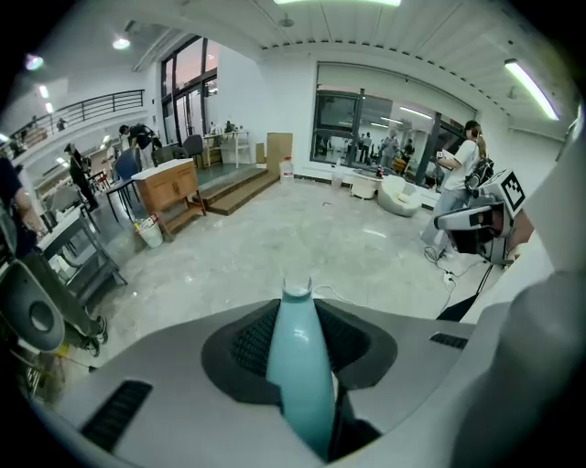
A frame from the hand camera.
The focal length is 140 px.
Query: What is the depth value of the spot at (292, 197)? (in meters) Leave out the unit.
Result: 2.185
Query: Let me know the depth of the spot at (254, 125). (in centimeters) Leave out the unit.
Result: 263.0
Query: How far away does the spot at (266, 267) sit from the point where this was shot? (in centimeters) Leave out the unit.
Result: 110.5
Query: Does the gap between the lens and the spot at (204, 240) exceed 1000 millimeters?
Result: yes
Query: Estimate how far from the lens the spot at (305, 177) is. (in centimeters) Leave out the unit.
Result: 297.8
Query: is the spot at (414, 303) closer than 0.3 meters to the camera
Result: no
